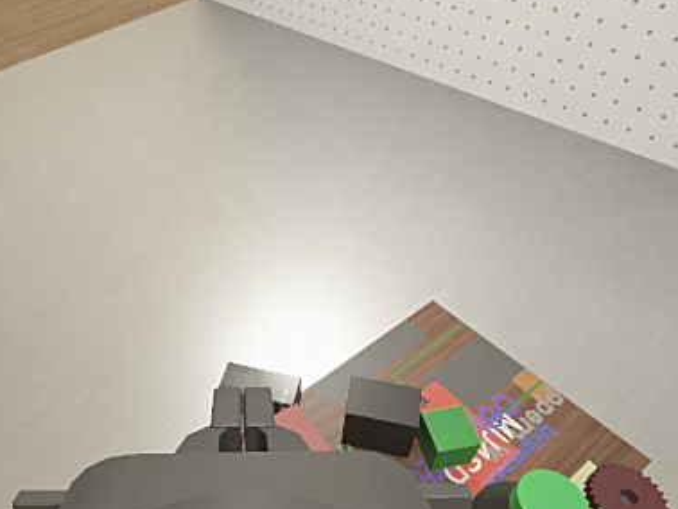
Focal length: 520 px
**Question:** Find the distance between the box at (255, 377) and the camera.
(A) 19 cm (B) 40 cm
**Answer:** (B)

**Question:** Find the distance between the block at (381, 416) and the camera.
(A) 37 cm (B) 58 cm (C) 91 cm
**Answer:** (A)

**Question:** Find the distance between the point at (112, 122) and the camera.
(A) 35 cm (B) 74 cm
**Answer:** (B)

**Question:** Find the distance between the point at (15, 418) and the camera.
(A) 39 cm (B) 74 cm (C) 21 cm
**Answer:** (A)

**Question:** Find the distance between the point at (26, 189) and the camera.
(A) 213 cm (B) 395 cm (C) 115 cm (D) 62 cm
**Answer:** (D)

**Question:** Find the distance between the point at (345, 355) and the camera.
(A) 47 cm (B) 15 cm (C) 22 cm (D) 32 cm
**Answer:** (A)

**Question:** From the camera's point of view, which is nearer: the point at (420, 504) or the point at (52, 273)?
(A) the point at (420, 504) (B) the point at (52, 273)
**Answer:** (A)

